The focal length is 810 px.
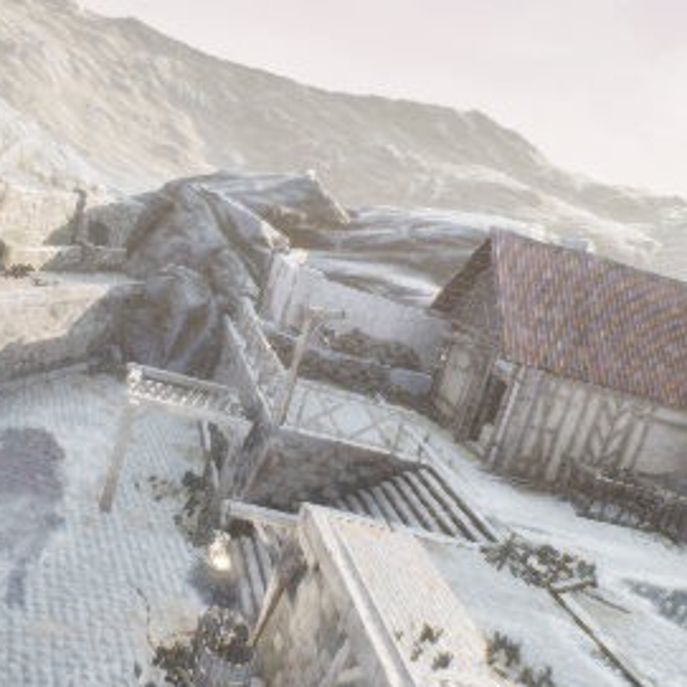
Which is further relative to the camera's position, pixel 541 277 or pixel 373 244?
pixel 373 244

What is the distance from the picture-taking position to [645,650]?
14.3 meters

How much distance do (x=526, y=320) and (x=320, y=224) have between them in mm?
22877

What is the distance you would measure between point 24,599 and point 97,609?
1.44 meters

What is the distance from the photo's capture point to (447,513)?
61.4 feet

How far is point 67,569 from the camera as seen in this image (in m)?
16.5

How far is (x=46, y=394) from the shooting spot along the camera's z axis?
2648 cm

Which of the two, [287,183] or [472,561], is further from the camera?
[287,183]

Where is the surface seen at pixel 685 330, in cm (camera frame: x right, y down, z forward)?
(907, -44, 2417)

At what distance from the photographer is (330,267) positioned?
122 ft

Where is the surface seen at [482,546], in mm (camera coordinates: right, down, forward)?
(2418, 3717, 15922)

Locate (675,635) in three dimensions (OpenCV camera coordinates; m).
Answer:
(5.50, 4.96, 15.40)

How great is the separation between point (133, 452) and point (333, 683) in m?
13.6

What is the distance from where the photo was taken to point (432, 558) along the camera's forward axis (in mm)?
15052

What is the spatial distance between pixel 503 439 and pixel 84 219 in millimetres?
20132

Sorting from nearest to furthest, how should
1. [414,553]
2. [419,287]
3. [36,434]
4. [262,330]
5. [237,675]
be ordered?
1. [237,675]
2. [414,553]
3. [36,434]
4. [262,330]
5. [419,287]

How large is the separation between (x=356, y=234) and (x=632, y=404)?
2226 centimetres

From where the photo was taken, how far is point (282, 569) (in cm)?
1540

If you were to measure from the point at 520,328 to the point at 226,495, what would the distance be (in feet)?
28.3

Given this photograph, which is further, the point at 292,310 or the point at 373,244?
the point at 373,244

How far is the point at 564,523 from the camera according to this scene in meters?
19.7

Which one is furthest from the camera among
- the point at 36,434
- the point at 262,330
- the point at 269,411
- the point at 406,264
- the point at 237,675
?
the point at 406,264

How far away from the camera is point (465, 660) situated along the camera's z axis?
39.0 feet
